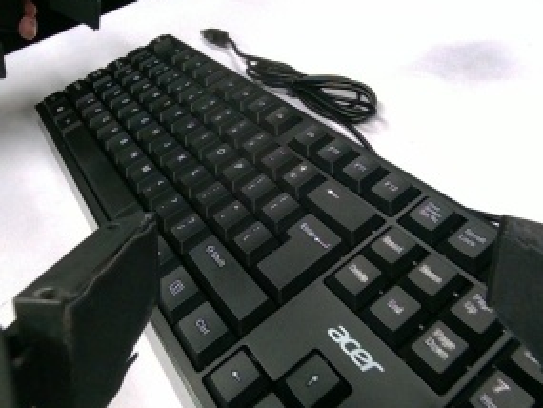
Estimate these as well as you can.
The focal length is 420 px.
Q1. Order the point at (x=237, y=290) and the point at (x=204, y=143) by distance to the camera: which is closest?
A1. point at (x=237, y=290)

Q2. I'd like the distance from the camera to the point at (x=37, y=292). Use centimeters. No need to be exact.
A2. 6

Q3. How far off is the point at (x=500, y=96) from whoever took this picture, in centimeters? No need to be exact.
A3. 24

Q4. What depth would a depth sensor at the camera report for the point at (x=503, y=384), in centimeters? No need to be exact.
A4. 12

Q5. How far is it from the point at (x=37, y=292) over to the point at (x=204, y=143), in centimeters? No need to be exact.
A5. 18

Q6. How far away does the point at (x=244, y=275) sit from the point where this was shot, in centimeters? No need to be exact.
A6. 17

